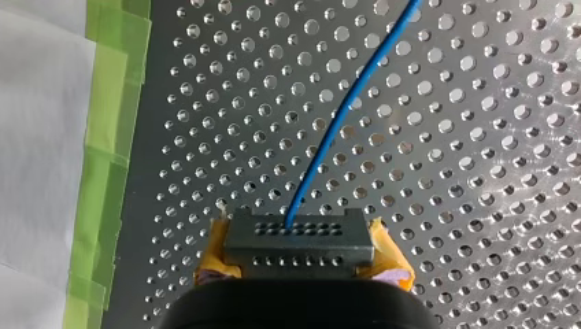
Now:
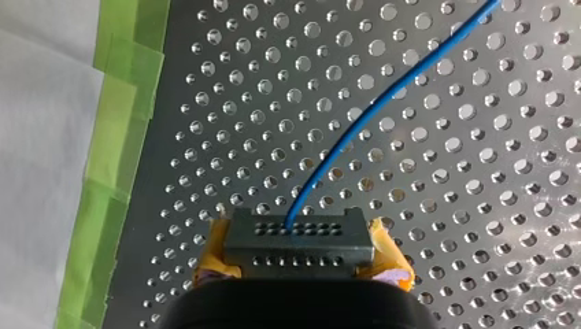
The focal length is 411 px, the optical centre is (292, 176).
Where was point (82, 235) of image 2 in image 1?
[87, 200]
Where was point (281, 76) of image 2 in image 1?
[263, 34]
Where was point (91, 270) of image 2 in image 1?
[98, 233]
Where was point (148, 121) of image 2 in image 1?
[141, 86]
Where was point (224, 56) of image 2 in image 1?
[207, 19]
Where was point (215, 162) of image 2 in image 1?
[207, 121]
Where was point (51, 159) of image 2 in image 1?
[52, 130]
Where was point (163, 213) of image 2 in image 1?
[162, 173]
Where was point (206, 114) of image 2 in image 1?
[195, 75]
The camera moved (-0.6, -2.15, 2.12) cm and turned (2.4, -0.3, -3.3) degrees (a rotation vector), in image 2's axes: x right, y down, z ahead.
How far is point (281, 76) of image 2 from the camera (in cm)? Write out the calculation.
In image 1: (263, 34)
Lens distortion: small
Corrected for the turn = (263, 34) rotated by (-2.4, 0.3, 3.3) degrees = (273, 52)
Shift in y = 52 - 76 = -24 px
Pixels from centre = 52 - 176 = -124 px
Depth = (focal length × move down - pixels from centre × move ahead) / shift = (411 × (-2.15) - (-124) × 2.12) / (-24) = (-883.65 - (-262.88)) / (-24) = -620.77 / (-24) = 25.9 cm
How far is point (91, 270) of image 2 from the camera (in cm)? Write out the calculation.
In image 1: (98, 233)
Lens distortion: small
Corrected for the turn = (98, 233) rotated by (-2.4, 0.3, 3.3) degrees = (96, 239)
Shift in y = 239 - 270 = -31 px
Pixels from centre = 239 - 176 = 63 px
Depth = (focal length × move down - pixels from centre × move ahead) / shift = (411 × (-2.15) - 63 × 2.12) / (-31) = (-883.65 - 133.56) / (-31) = -1017.21 / (-31) = 32.8 cm
